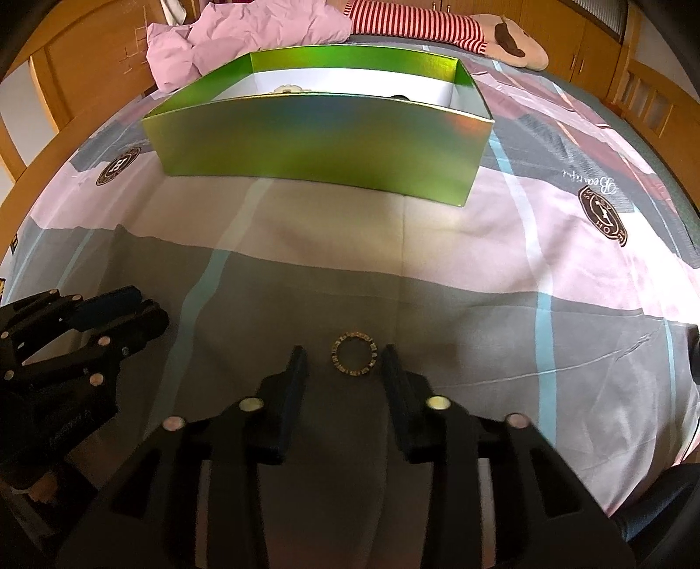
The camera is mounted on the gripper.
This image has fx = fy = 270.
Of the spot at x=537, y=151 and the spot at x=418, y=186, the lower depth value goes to the spot at x=418, y=186.
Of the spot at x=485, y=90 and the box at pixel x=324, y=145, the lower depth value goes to the box at pixel x=324, y=145.
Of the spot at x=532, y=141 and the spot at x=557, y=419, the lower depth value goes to the spot at x=557, y=419.
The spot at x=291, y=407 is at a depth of 3.3 inches.
